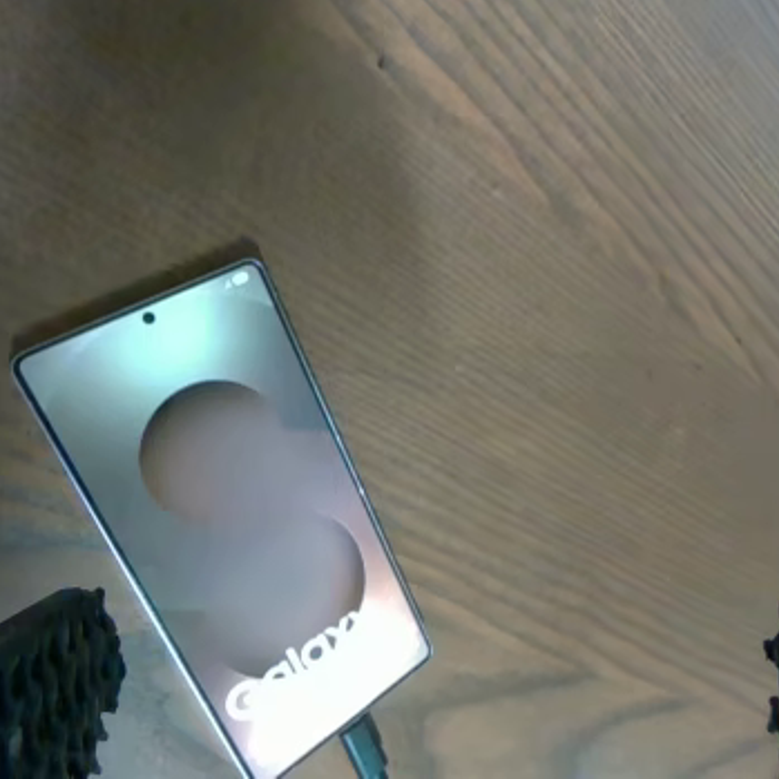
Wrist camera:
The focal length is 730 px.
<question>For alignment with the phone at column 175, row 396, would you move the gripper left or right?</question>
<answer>It's left for the phone at column 175, row 396.</answer>
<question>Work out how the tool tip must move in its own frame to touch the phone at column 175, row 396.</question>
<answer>Move 0.086 metres left, 0.029 metres down and 0.124 metres forward.</answer>
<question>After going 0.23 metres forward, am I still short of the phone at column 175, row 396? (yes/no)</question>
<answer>no</answer>
